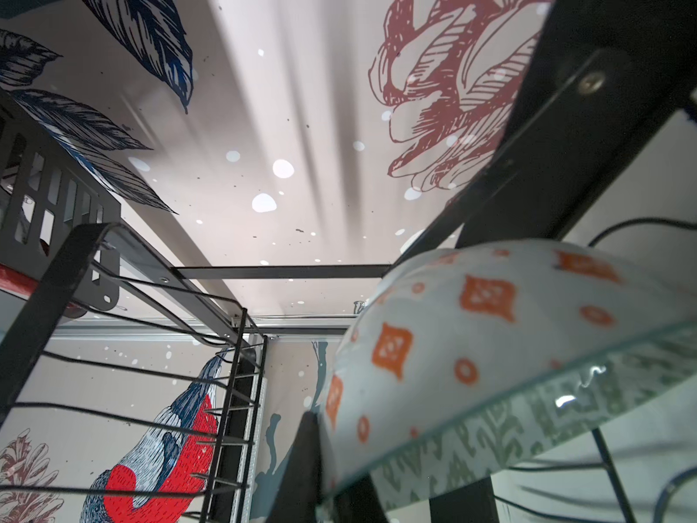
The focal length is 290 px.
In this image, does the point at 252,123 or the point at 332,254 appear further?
the point at 332,254

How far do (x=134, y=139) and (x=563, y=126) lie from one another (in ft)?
1.105

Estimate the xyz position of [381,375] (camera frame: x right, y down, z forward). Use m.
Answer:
(0.008, 0.025, 0.071)

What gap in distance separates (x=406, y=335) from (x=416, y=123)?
0.229 meters

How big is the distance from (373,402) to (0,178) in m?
0.243

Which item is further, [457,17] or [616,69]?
[457,17]

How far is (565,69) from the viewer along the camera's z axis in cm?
8.5

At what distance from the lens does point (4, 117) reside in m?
0.174

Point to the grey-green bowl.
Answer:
(497, 362)

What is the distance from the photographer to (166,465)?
0.546 meters

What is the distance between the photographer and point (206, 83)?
0.229 metres

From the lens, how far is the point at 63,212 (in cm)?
20.0

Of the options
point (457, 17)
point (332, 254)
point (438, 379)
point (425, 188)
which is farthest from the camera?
point (332, 254)

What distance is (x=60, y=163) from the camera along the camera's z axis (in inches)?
8.39

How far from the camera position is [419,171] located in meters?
0.301

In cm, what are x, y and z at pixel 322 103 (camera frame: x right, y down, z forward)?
(-2.3, -12.4, 24.3)

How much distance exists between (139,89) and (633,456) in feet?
1.194

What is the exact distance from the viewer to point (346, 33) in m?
0.201
